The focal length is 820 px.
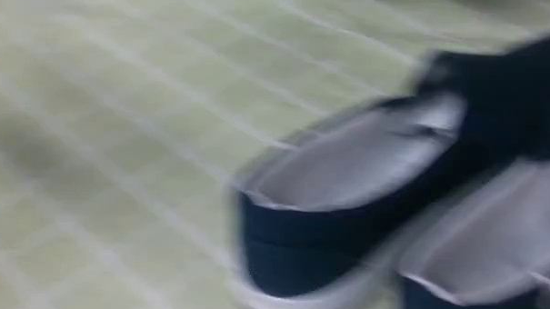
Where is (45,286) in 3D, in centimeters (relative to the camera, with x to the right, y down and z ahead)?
(-12.0, 7.0, 45.8)

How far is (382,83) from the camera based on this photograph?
21.89 inches

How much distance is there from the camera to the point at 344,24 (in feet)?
2.06

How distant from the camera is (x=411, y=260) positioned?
13.18 inches

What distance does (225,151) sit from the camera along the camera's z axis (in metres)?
0.53

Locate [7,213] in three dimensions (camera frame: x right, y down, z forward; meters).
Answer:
(-0.156, 0.034, 0.516)

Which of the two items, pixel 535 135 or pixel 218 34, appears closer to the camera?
pixel 535 135

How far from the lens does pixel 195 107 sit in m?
0.57

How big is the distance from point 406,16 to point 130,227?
0.887ft

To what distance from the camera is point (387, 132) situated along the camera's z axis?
0.43 m

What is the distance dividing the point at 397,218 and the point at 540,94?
0.410 ft

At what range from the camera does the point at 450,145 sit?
394 millimetres

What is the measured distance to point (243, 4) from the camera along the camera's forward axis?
686 millimetres

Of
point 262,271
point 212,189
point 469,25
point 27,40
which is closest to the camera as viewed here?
point 262,271

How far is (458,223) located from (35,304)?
228mm

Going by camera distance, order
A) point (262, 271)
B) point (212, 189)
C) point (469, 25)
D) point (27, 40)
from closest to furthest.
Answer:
point (262, 271) → point (212, 189) → point (469, 25) → point (27, 40)

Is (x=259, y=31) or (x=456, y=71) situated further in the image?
(x=259, y=31)

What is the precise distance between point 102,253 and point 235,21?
259 millimetres

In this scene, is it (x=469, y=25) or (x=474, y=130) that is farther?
(x=469, y=25)

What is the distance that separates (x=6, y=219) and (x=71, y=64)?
0.18 m

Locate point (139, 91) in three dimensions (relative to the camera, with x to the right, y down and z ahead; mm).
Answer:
(-95, -45, 603)

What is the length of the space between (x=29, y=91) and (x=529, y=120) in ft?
1.22

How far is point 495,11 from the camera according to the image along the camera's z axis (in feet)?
1.98
